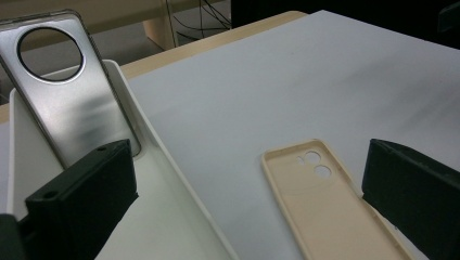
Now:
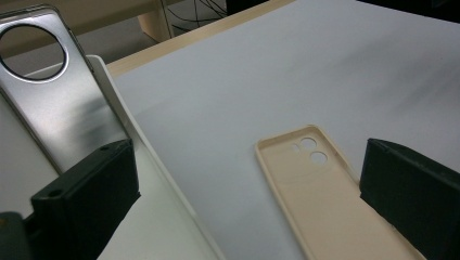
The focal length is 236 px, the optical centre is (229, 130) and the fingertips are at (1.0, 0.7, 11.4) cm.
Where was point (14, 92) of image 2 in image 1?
[30, 91]
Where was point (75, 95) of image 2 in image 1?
[87, 97]
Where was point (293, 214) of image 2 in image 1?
[297, 224]
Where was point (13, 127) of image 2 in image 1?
[27, 125]
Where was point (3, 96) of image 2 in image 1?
[20, 95]
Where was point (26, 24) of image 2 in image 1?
[48, 27]
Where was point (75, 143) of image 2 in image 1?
[82, 141]
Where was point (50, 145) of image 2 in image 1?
[59, 142]
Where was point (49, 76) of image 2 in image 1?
[65, 78]
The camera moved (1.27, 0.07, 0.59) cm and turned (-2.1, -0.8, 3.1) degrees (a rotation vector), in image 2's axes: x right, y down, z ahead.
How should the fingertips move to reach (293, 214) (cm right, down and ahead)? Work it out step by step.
Same point in image 1: (297, 224)
Lens distortion: small, but the parallax is too slight for a reliable depth
Depth by eye ~ 21.2 cm
Right of the camera = (x - centre x) * depth / focal length = (293 - 229) * 21.2 / 236 = 5.7 cm
Down from the camera = (y - centre y) * depth / focal length = (214 - 130) * 21.2 / 236 = 7.5 cm
From the fingertips = (right, down, depth) - fingertips = (5.7, 7.5, 21.2) - (1.0, 0.7, 11.4) = (4.7, 6.8, 9.8) cm
Between the fingers? no
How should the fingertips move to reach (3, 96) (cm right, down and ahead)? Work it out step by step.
Same point in image 1: (20, 95)
Lens distortion: small
With the camera's turn undone = (20, 95) rotated by (2.1, 0.8, -3.1) degrees = (23, 98)
Parallax in x = 23 - 3 = 20 px
Pixels from centre = 23 - 229 = -206 px
Depth = (focal length * move right - pixels from centre * move ahead) / parallax = (236 * 1.27 - (-206) * 0.59) / 20 = (299.72 - (-121.54)) / 20 = 421.26 / 20 = 21.1 cm
Right of the camera ~ -20.4 cm
Down from the camera ~ -3.0 cm
From the fingertips = (right, down, depth) - fingertips = (-20.4, -3.0, 21.1) - (1.0, 0.7, 11.4) = (-21.4, -3.7, 9.7) cm
Between the fingers? no
